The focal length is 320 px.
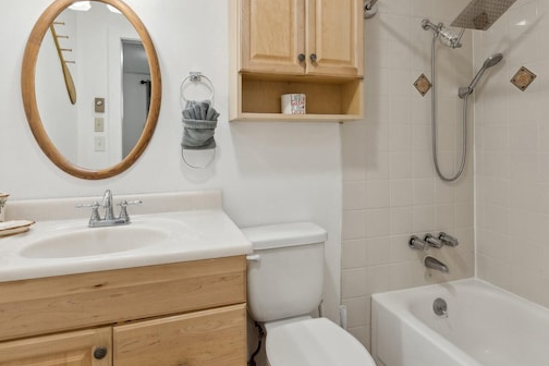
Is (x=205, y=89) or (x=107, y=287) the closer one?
(x=107, y=287)

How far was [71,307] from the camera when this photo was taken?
0.85m

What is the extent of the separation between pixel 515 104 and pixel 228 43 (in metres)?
1.53

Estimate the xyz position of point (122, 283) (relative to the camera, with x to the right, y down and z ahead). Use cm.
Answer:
(-42, 28, 88)

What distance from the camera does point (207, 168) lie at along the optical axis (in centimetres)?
152

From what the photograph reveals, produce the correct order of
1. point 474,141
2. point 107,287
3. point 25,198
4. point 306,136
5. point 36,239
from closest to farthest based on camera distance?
1. point 107,287
2. point 36,239
3. point 25,198
4. point 306,136
5. point 474,141

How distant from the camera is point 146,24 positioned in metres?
1.39

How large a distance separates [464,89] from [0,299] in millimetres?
2247

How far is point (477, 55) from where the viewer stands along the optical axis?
75.7 inches

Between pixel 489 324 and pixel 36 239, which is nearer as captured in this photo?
pixel 36 239

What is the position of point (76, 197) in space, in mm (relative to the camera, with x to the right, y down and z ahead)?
(-829, 60, 1330)

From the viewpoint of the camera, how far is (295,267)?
1399 mm

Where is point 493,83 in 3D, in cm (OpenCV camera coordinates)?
(123, -56, 184)

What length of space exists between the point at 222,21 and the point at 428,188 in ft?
4.73

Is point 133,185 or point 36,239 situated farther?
point 133,185

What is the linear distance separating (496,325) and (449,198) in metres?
0.70

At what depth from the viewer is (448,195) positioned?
194 cm

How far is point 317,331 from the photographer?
133 cm

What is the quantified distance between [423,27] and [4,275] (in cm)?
206

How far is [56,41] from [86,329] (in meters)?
1.13

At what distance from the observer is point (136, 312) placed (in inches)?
35.3

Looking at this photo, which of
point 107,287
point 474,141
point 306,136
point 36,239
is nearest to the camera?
point 107,287

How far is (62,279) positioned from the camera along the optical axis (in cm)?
83
